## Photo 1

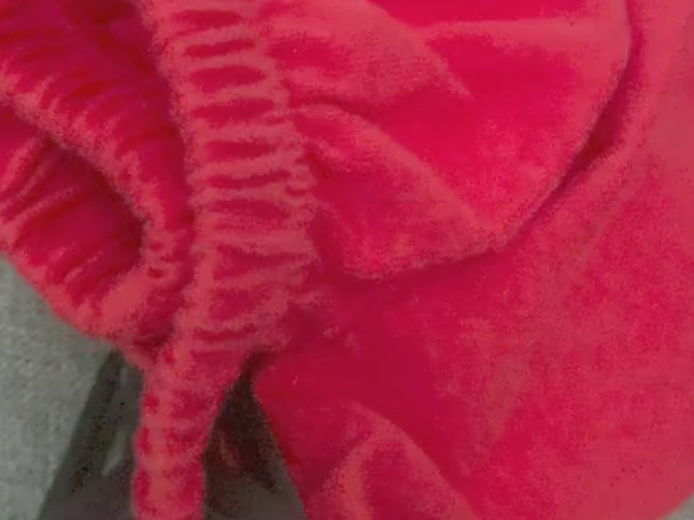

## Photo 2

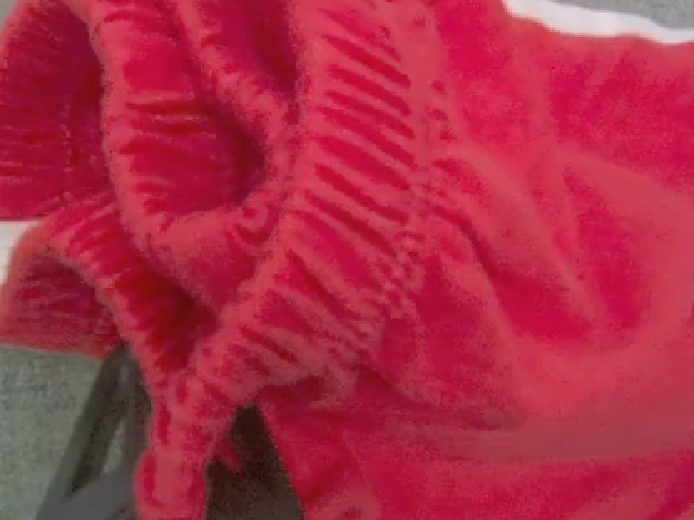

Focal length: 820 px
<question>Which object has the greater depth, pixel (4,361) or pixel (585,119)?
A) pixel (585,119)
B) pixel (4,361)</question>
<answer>A</answer>
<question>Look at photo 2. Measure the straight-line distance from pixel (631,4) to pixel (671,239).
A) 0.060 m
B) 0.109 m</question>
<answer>B</answer>
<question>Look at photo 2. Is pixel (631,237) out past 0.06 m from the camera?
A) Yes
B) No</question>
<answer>A</answer>
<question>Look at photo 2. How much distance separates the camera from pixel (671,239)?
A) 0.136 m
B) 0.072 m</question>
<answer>A</answer>
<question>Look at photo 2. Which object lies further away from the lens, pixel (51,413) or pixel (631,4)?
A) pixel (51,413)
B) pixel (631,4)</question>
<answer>B</answer>
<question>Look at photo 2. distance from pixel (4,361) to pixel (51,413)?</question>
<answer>0.010 m.</answer>
